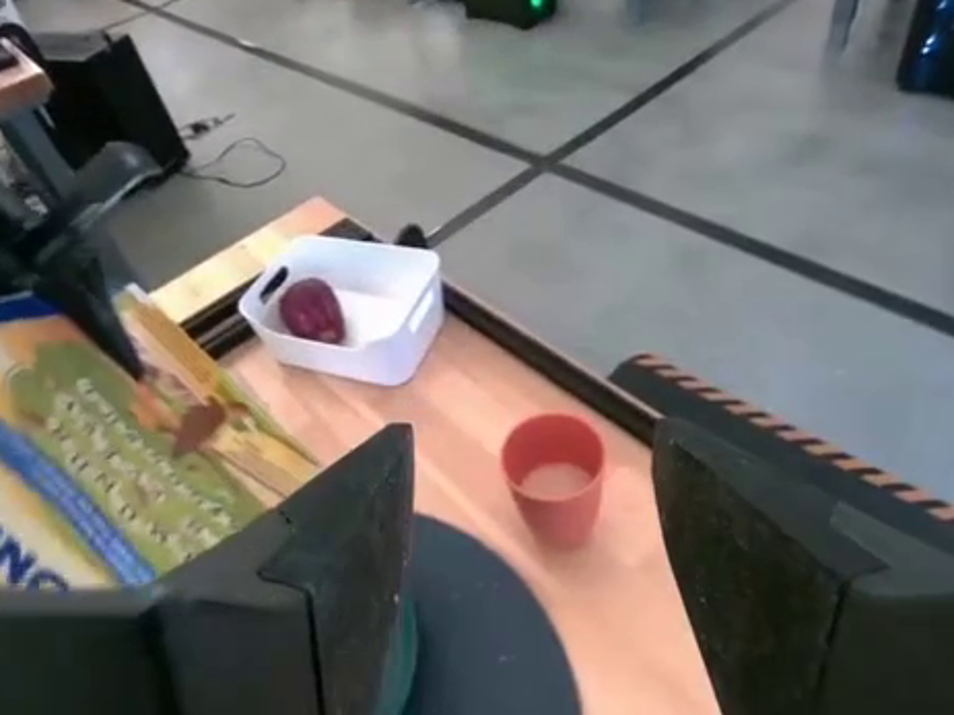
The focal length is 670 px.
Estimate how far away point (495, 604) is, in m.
0.52
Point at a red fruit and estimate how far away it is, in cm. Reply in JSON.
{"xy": [310, 303], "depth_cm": 73.3}
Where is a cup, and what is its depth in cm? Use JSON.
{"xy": [553, 456], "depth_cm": 54.9}
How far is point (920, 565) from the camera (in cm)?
6.0
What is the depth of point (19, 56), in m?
1.73
